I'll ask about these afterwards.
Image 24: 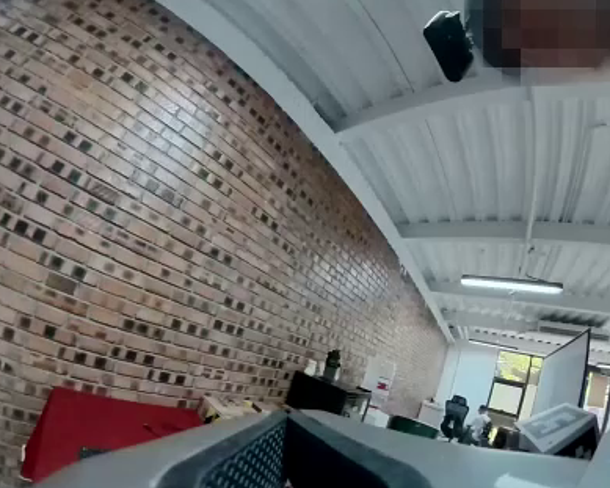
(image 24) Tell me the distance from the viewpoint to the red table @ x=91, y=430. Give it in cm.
Around 39.2 cm
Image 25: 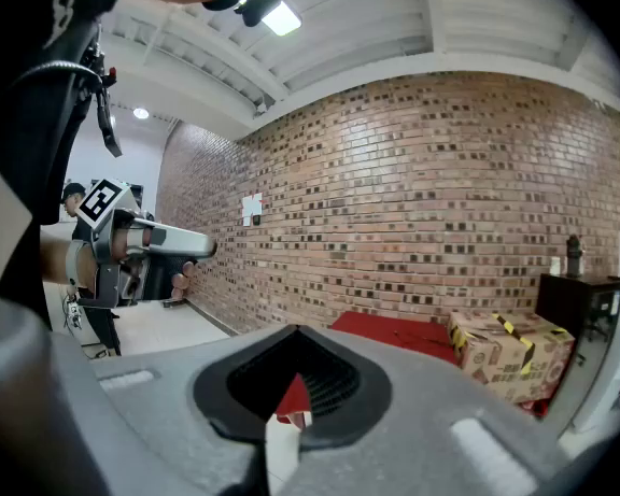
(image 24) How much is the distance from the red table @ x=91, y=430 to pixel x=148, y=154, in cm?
Around 102.1 cm
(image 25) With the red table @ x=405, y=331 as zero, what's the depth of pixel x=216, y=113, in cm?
Around 48.5 cm
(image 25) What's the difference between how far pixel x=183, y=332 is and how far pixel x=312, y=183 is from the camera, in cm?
Around 50.7 cm
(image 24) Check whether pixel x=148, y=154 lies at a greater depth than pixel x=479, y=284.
No
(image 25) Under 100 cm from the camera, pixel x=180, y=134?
No
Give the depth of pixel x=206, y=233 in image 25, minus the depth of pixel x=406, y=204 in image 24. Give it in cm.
-52.5 cm
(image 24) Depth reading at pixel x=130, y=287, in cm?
Around 76.9 cm
